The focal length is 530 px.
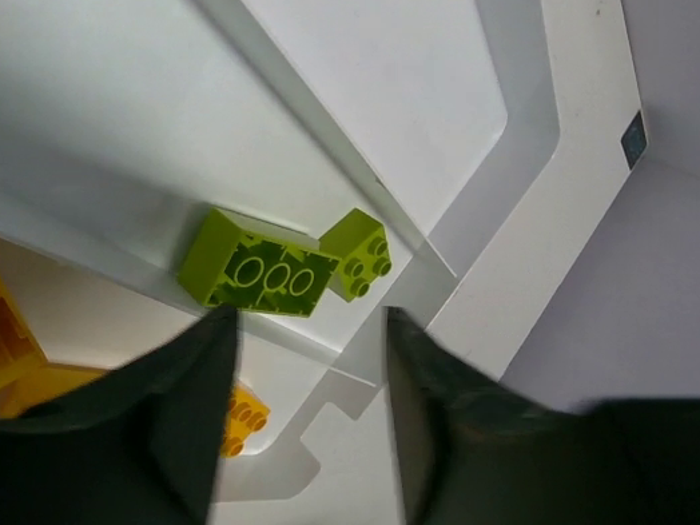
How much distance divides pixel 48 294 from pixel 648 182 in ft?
2.263

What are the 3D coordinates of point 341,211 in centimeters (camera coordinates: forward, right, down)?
(25.3, -0.4, -2.4)

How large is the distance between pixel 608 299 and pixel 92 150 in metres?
0.657

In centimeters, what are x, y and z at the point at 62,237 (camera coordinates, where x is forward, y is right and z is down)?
(14.6, -8.3, -0.7)

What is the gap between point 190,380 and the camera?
9.7cm

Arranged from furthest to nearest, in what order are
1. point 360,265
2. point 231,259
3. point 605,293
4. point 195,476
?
point 605,293, point 360,265, point 231,259, point 195,476

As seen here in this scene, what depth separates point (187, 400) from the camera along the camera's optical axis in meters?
0.096

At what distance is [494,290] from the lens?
47.7 centimetres

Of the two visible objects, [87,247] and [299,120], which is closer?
[87,247]

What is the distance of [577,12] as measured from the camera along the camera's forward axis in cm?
32.6

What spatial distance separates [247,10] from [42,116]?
2.54 inches

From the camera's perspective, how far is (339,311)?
29.9 centimetres

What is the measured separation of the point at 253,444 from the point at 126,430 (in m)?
0.256

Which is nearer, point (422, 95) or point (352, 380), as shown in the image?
point (422, 95)

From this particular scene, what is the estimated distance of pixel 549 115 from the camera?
0.967 ft

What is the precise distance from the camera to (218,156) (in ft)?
0.609

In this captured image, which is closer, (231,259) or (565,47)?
(231,259)

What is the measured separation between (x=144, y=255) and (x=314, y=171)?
80 millimetres

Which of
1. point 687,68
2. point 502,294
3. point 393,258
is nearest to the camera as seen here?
point 393,258

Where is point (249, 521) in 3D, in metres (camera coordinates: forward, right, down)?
(0.359, -0.070, 0.179)

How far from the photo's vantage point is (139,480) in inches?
2.86

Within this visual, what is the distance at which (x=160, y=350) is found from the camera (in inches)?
4.10

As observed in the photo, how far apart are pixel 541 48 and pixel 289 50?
13.0 centimetres
